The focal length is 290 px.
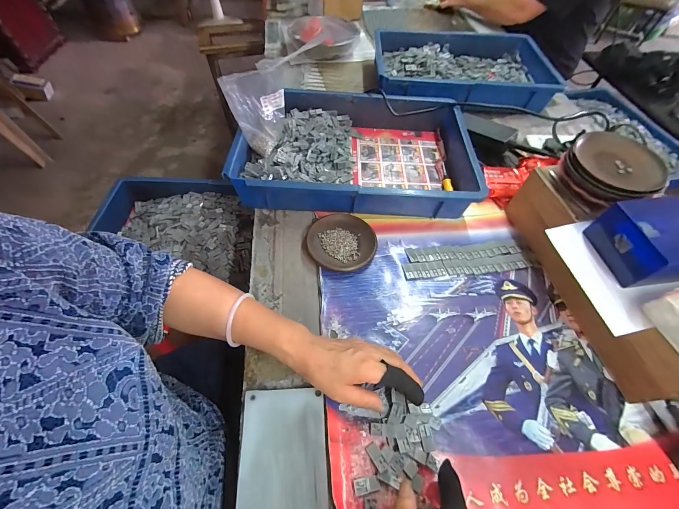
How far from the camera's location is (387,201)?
0.50m

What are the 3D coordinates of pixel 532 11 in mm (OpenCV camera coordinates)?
(621, -782, 941)

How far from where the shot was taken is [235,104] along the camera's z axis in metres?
0.50

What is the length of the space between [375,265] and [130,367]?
33.7 centimetres

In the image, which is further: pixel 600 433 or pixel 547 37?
pixel 547 37

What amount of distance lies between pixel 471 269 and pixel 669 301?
0.22 m

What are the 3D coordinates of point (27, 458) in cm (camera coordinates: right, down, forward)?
(-18.1, 11.9, 17.0)

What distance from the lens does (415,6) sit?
3.655 feet

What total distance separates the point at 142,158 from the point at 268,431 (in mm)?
1779

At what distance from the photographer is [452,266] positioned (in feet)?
1.58

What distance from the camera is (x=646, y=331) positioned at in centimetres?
34.1

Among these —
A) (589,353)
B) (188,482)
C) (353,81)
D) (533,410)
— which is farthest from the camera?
(353,81)

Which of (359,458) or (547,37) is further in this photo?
(547,37)

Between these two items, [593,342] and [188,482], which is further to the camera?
[593,342]

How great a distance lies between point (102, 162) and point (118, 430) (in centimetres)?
186.9

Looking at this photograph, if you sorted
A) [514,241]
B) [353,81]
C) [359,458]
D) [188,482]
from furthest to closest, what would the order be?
[353,81] > [514,241] > [359,458] > [188,482]

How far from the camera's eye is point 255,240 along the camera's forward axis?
1.616ft

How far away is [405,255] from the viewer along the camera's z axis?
1.622 ft

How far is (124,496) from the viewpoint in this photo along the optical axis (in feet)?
0.71

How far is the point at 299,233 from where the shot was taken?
0.50 metres

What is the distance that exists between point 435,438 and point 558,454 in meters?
0.15

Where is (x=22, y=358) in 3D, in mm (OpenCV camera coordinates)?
(-206, 68, 190)

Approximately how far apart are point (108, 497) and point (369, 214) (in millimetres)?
467
